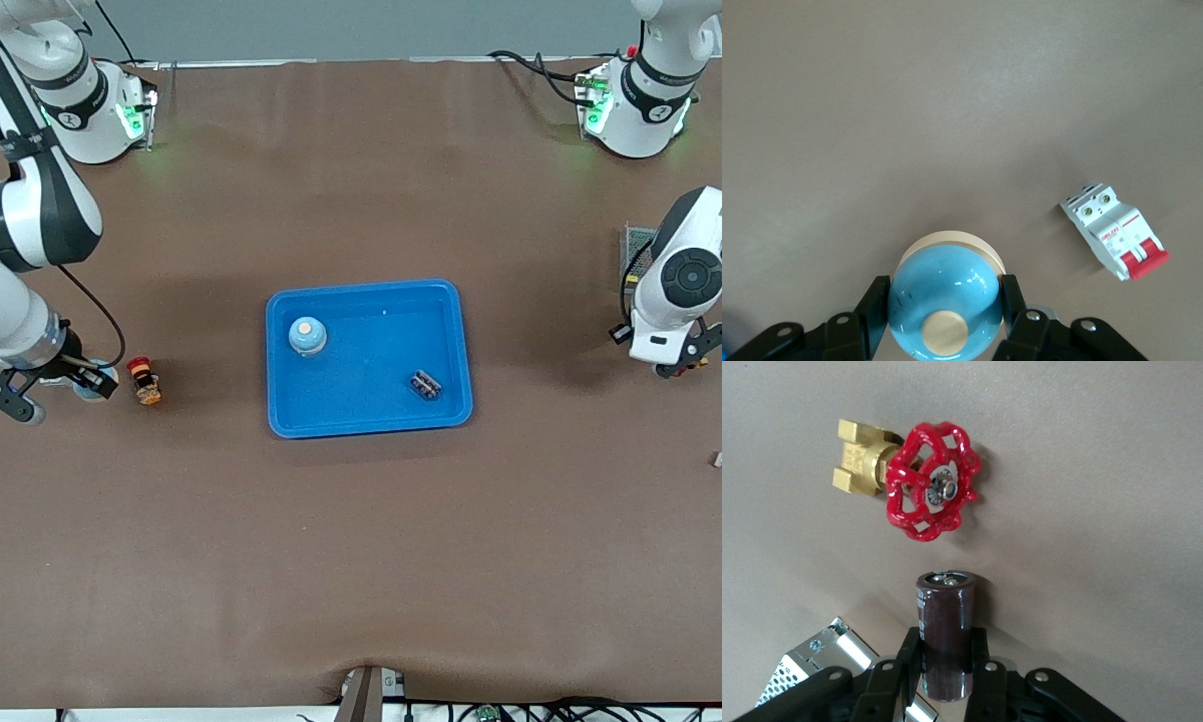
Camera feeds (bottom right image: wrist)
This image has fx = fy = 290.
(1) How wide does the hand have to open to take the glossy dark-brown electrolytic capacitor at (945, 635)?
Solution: 26 mm.
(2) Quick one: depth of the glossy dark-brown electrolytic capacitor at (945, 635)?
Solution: 141 mm.
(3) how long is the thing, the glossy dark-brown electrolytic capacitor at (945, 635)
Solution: 66 mm.
